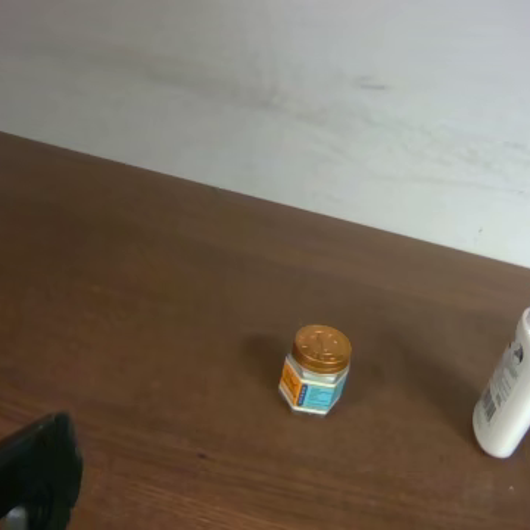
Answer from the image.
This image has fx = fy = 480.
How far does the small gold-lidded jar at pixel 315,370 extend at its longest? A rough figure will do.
Around 2 in
